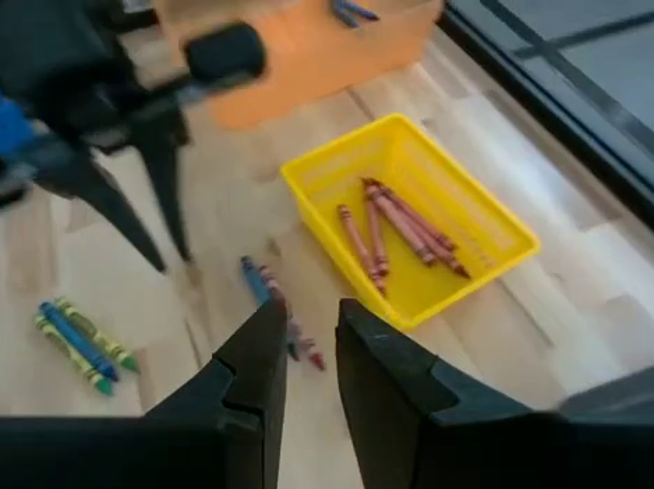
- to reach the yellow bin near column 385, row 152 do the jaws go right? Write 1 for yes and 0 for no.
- 1
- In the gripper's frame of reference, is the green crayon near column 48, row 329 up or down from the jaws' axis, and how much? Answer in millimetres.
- 120 mm down.
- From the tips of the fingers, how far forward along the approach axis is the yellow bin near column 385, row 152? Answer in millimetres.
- Roughly 285 mm.
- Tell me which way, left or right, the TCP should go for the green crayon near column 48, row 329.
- Left.
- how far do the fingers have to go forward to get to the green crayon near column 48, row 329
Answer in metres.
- Roughly 0.198 m.
